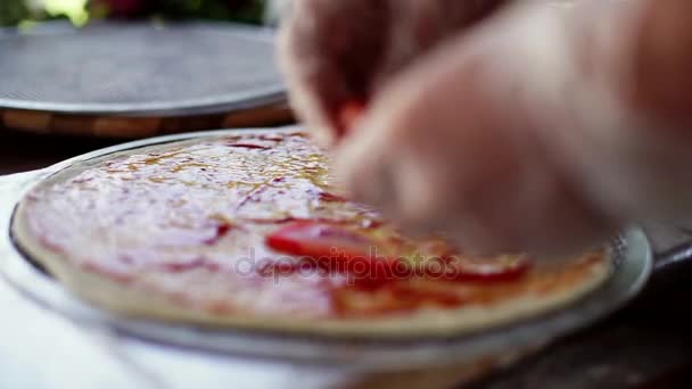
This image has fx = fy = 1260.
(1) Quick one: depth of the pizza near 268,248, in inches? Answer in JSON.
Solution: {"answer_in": 25.3}
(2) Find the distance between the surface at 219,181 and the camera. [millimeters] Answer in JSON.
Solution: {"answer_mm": 740}
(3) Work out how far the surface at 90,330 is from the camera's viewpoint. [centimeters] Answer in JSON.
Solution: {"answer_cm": 59.2}
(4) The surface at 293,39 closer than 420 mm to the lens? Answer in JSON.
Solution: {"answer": false}
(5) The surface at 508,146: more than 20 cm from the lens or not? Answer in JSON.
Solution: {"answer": true}
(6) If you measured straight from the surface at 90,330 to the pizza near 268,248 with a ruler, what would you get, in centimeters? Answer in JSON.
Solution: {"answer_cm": 10.2}
